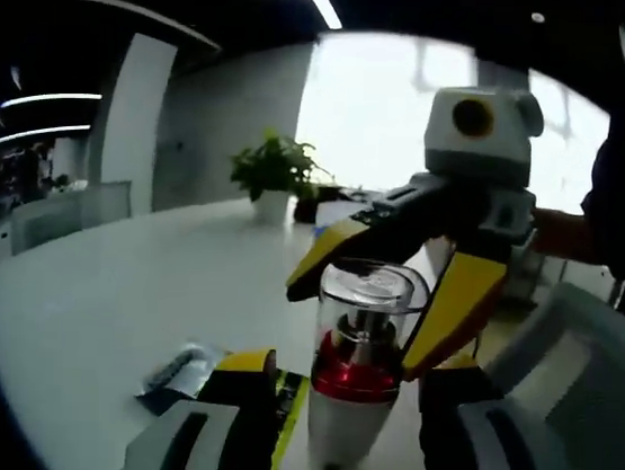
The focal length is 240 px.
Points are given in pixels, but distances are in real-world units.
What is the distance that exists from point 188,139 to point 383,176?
2.326 metres

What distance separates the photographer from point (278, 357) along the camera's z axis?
9.67 inches

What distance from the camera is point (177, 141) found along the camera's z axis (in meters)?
2.540

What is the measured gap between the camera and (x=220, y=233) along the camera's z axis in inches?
27.86

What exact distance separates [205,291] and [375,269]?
35.7cm

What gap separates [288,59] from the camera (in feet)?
6.857

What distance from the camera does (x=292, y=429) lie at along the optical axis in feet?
0.503

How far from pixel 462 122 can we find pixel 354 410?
0.534 ft

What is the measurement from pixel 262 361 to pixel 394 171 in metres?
2.217

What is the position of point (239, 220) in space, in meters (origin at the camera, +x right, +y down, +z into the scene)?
(-0.290, -0.059, 0.914)

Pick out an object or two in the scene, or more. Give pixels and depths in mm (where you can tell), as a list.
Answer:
- skincare bottle (351, 404): 75 mm
- white table (124, 285)
- potted plant (274, 176): 842 mm
- flat foil sachet (180, 370): 197 mm
- grey mesh chair (586, 354)

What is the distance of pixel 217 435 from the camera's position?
45mm

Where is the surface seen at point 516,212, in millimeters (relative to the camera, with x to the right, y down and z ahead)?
(104, -14, 89)

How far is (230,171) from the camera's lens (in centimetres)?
247.4

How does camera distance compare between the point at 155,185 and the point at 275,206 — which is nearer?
the point at 275,206

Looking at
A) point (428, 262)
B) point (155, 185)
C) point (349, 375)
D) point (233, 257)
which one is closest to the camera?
point (349, 375)

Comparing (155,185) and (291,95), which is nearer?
(291,95)

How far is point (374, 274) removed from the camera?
0.092m
